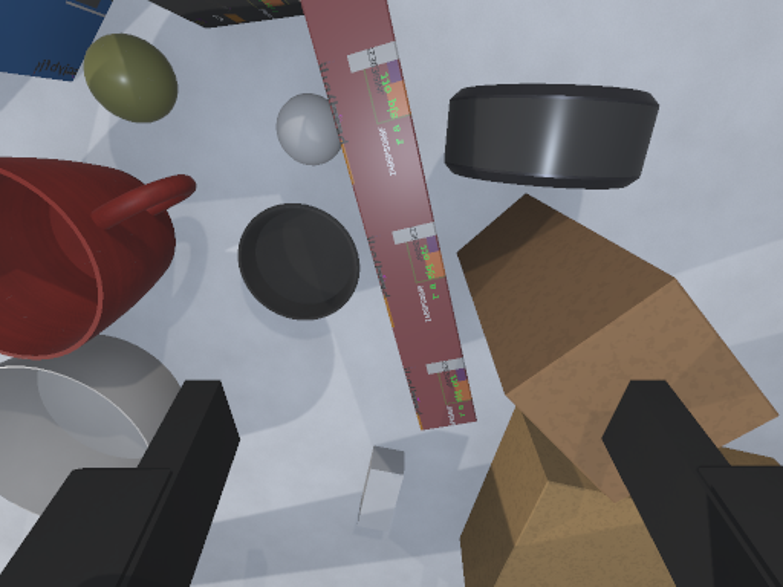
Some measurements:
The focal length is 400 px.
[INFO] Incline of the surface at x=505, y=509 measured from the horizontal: 90°
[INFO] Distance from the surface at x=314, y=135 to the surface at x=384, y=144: 5.7 centimeters
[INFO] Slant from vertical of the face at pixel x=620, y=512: 90°
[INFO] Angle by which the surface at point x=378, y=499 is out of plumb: 90°
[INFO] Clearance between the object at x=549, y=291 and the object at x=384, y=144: 0.9 centimeters
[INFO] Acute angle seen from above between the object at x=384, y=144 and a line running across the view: 76°
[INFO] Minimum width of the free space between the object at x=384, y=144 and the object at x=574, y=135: 1.0 centimeters
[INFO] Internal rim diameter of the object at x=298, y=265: 7.0 centimeters
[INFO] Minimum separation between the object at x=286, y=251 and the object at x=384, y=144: 1.8 centimeters
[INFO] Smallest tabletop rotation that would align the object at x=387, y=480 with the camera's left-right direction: 79°
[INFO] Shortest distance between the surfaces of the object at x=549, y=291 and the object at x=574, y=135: 1.3 centimeters
